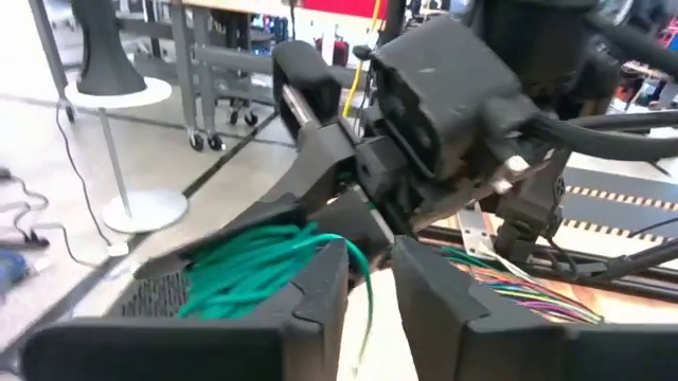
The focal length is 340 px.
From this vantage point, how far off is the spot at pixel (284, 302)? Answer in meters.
0.06 m
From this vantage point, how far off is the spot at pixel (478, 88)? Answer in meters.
0.12 m
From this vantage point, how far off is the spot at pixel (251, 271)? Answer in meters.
0.14 m
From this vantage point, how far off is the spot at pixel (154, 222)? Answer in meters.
1.69 m
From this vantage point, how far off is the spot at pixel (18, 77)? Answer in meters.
3.16 m
